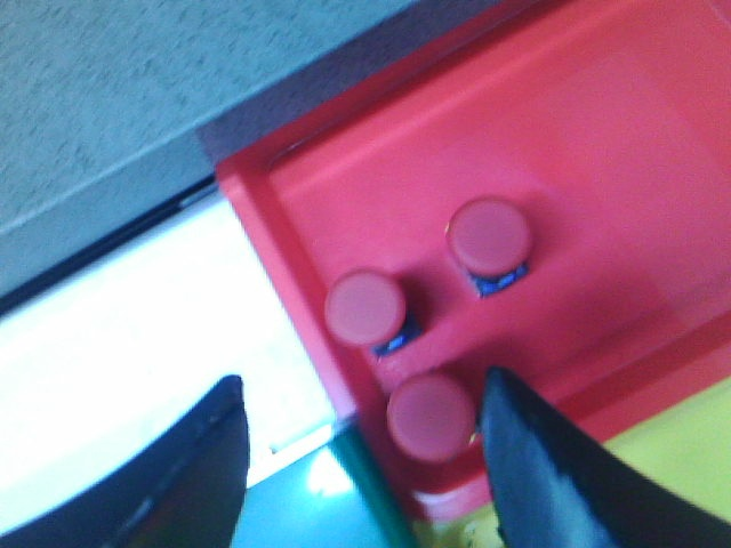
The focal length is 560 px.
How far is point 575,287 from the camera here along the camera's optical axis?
12.45 inches

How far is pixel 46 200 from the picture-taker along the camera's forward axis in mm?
280

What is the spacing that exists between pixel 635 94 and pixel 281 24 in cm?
20.7

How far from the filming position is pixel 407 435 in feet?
0.80

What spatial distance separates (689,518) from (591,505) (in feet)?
0.04

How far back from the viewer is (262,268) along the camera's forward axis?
35.5cm

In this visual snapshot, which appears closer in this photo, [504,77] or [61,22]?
[61,22]

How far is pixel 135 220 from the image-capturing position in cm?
36.4

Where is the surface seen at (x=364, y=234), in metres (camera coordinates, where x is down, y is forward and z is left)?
(-0.016, 0.345, -0.002)

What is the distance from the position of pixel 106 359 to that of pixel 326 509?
189 mm

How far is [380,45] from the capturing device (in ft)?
0.94

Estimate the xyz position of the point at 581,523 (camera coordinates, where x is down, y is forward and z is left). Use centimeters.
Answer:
(3.1, 6.8, -2.6)

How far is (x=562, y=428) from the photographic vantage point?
0.09m

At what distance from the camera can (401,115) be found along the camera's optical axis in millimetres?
354

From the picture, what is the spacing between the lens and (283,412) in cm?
33.4

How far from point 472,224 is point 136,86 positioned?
0.18m

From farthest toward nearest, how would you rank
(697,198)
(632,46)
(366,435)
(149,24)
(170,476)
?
(632,46) > (697,198) > (149,24) > (366,435) > (170,476)

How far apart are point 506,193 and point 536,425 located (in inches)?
10.21

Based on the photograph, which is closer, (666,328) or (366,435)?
(366,435)

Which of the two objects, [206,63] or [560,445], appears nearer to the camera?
[560,445]

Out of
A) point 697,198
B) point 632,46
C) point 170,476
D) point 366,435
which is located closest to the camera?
point 170,476

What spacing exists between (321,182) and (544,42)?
0.16 metres

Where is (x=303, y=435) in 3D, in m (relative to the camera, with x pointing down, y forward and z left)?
(0.102, 0.330, 0.034)
